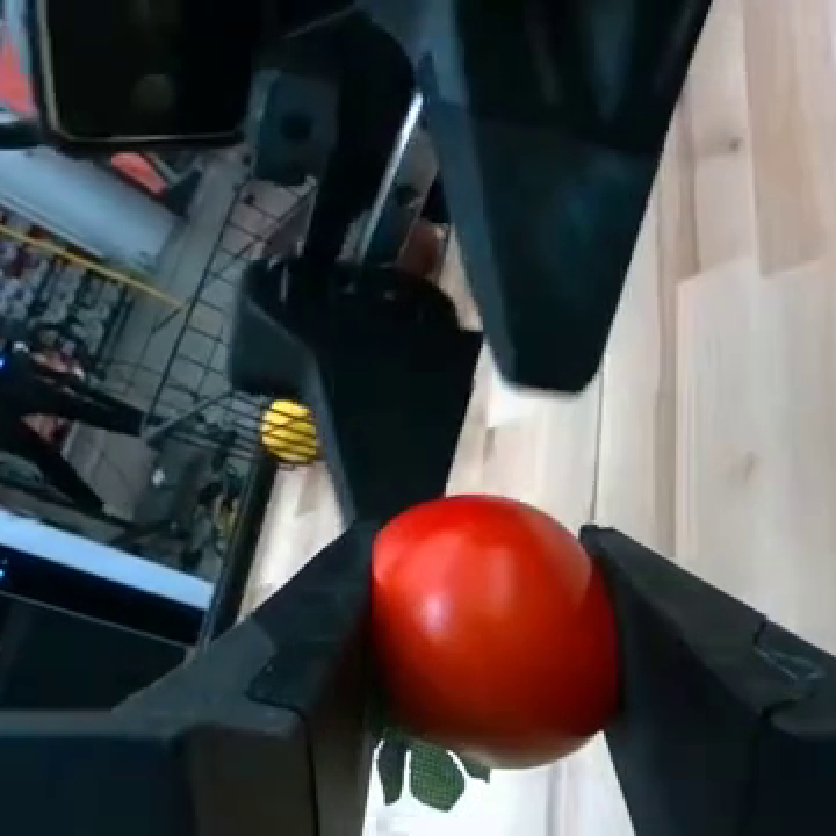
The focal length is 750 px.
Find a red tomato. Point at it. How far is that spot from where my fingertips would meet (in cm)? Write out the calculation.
Where the fingertips would meet: pixel (485, 557), depth: about 11.0 cm
Red tomato: pixel (493, 616), depth: about 8.0 cm
Ahead = object depth - fingertip depth = 8.0 - 11.0 = -3.0 cm
Right of the fingertips: about -0.2 cm
Down from the fingertips: about 0.1 cm
Distance = sqrt(ahead^2 + right^2 + down^2) = sqrt((-3.0)^2 + (-0.2)^2 + 0.1^2) = 3.0 cm
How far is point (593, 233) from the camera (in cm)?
9.6
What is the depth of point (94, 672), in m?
2.720
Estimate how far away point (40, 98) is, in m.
0.150
